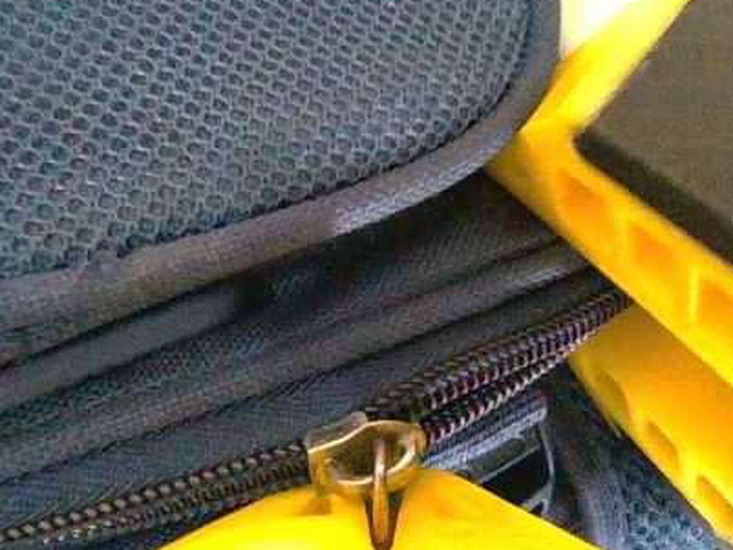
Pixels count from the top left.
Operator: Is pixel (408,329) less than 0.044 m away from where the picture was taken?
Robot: No.
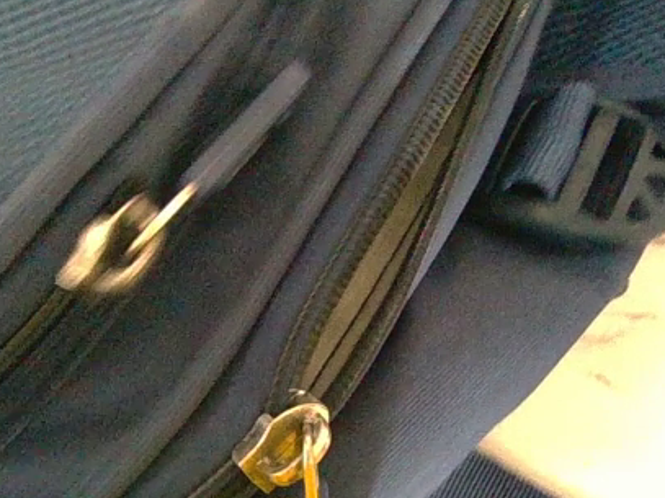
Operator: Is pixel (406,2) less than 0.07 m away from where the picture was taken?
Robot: No.
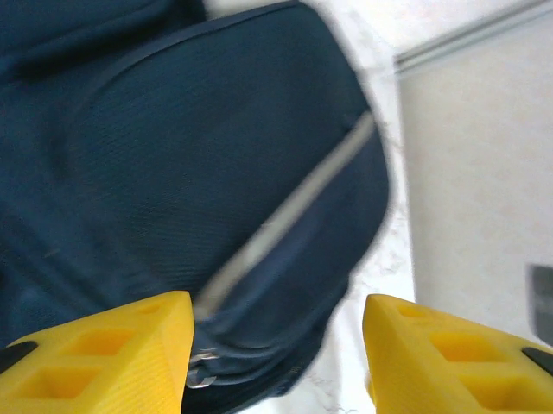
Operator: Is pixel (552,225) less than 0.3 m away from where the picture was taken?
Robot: No.
